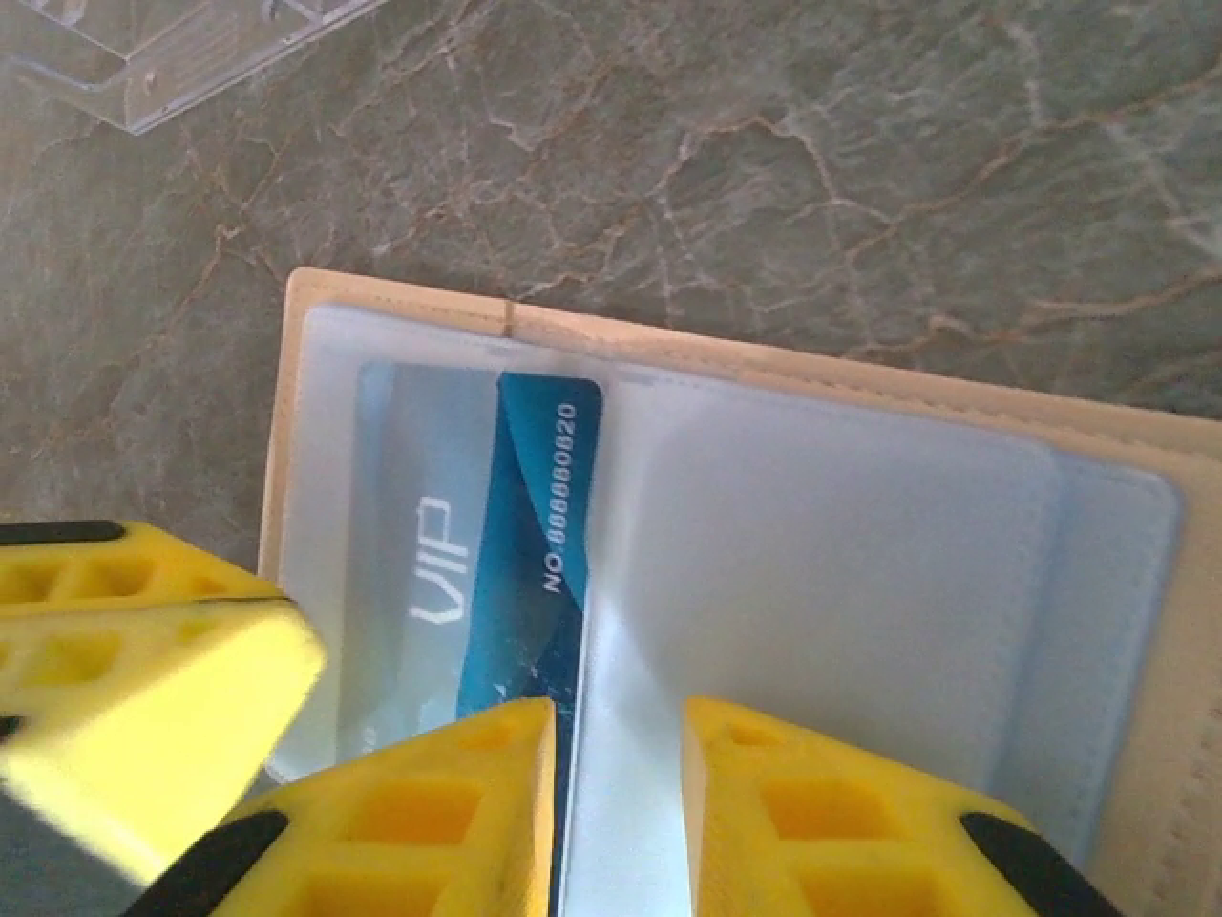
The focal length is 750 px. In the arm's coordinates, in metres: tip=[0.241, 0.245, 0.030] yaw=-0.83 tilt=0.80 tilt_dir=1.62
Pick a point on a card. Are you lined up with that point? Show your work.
Card: pixel (545, 516)
Spot straight below the gripper: (667, 712)
Error right in the picture ≈ -0.019 m
Error up in the picture ≈ 0.027 m
Picture right, in the arm's axes = (cos(yaw), sin(yaw)) = (cos(-0.83), sin(-0.83)) = (0.675, -0.738)
Picture up, in the arm's axes = (-sin(yaw), cos(yaw)) = (0.738, 0.675)
Move = error right × picture right + error up × picture up = -0.019 × (0.675, -0.738) + 0.027 × (0.738, 0.675) = (0.007, 0.032) m
New position = tip + move = (0.241, 0.245) + (0.007, 0.032) = (0.248, 0.277) m
Distance to move = √(0.007² + 0.032²) = 0.033 m
Lined up (within 0.02 m)? 0.033 ≥ 0.02, so no
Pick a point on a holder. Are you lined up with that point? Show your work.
Holder: pixel (1184, 765)
Spot straight below the gripper: (667, 712)
Error right in the picture ≈ 0.056 m
Error up in the picture ≈ 0.004 m
Picture right, in the arm's axes = (cos(yaw), sin(yaw)) = (cos(-0.83), sin(-0.83)) = (0.675, -0.738)
Picture up, in the arm's axes = (-sin(yaw), cos(yaw)) = (0.738, 0.675)
Move = error right × picture right + error up × picture up = 0.056 × (0.675, -0.738) + 0.004 × (0.738, 0.675) = (0.041, -0.039) m
New position = tip + move = (0.241, 0.245) + (0.041, -0.039) = (0.282, 0.206) m
Distance to move = √(0.041² + (-0.039)²) = 0.057 m
Lined up (within 0.02 m)? 0.057 ≥ 0.02, so no
